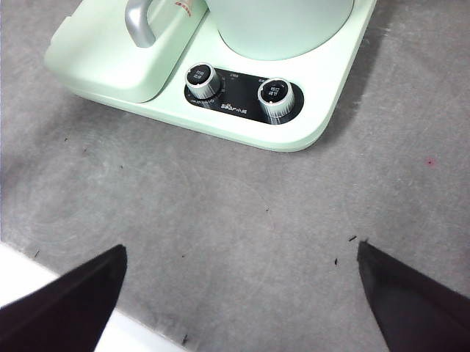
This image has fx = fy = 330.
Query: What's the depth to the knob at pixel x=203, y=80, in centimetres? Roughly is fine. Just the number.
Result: 34
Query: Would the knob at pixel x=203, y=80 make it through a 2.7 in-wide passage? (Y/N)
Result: Y
